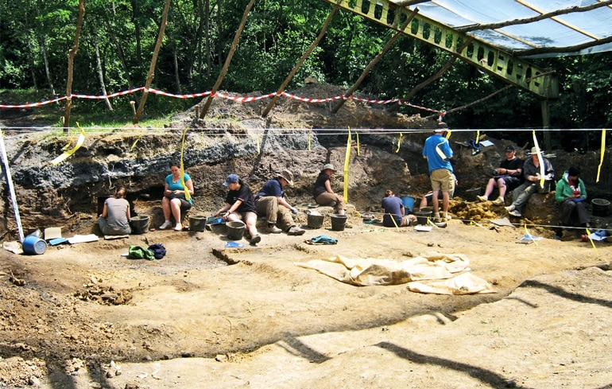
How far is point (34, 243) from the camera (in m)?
9.180
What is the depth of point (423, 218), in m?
12.023
